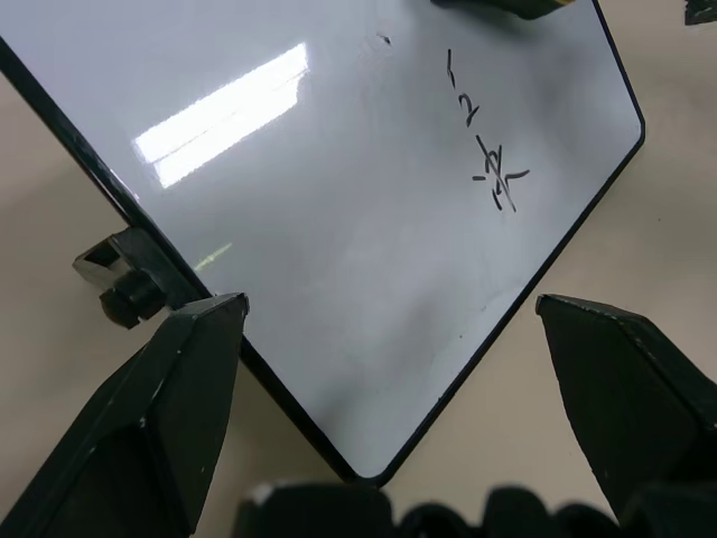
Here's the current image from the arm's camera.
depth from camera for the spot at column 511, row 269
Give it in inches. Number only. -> 7.9
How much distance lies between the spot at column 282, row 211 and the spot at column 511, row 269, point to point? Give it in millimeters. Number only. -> 111
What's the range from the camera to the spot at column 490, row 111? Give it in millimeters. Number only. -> 199
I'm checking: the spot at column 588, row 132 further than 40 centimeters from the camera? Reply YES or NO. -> NO
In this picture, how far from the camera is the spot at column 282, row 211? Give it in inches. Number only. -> 5.7
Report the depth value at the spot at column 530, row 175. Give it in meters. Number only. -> 0.211
